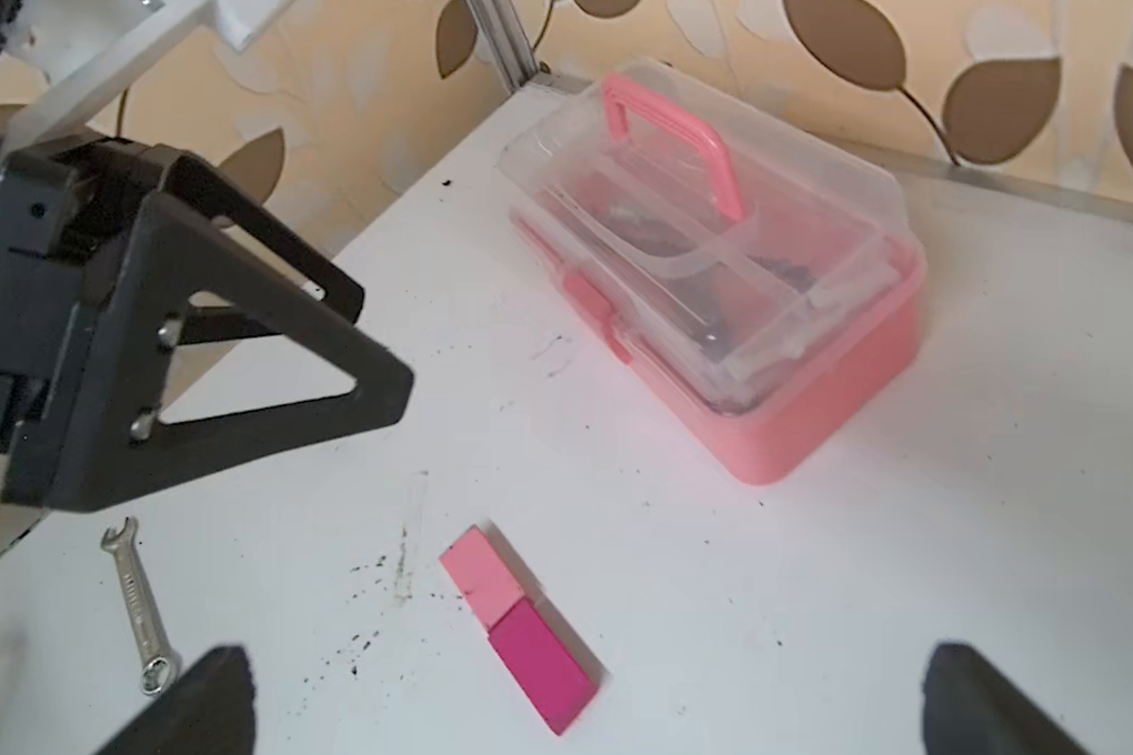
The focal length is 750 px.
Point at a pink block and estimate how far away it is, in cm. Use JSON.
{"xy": [557, 683], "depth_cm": 38.4}
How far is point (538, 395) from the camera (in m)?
0.535
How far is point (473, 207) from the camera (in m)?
0.726
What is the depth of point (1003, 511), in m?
0.378
